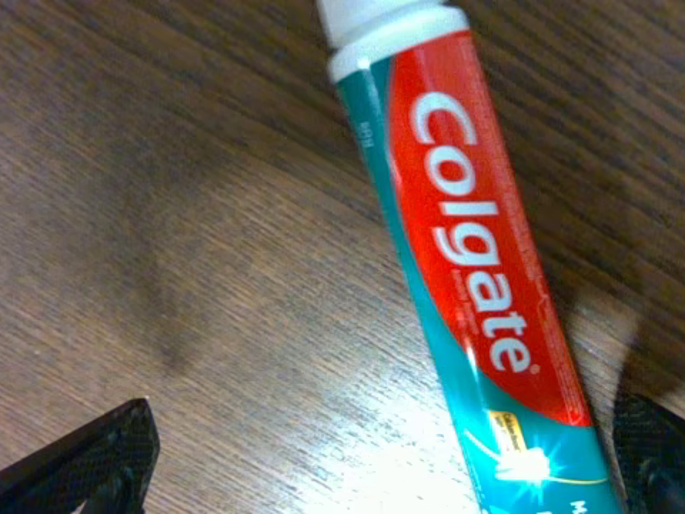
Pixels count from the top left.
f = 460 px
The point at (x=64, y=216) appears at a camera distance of 103 millimeters.
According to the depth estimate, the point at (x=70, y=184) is 101 millimeters from the camera.
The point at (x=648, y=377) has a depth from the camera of 91 millimeters.
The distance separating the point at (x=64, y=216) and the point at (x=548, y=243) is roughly 101 millimeters.
